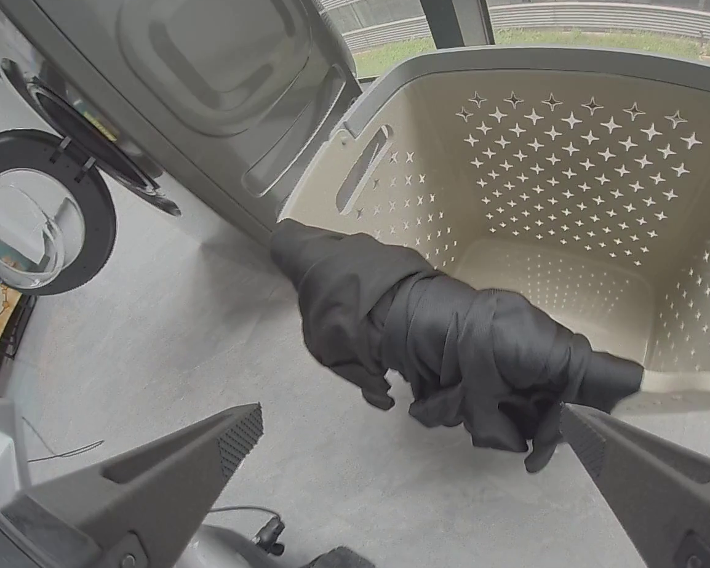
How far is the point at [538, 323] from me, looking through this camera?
Approximately 16.2 centimeters.
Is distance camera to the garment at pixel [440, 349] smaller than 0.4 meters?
yes
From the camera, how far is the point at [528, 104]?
About 26.0 centimeters.
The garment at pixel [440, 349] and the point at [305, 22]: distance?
They're about 54.9 centimeters apart.
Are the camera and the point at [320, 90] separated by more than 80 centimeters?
no
